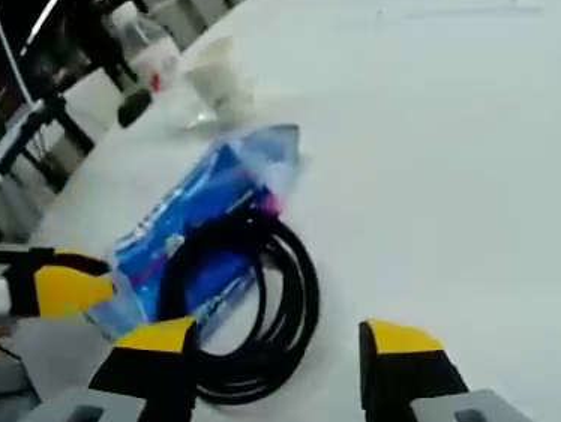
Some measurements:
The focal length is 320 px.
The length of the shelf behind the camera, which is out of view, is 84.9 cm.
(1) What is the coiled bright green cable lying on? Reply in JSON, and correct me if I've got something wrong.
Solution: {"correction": "the coiled cable is black, not bright green", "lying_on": "a white table and partly on a blue plastic package"}
(2) I want to know how far the surface at (227, 165) is from the spot located at (204, 211). No need to be exact.
Solution: Roughly 0.04 m
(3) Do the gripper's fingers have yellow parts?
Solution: Yes, they do.
(4) Please tell me the depth of the bottle located at (152, 60) as seen from the camera. No need to be exact.
Solution: Roughly 0.31 m
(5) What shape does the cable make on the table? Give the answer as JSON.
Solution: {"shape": "round loops"}
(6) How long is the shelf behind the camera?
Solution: 84.9 cm
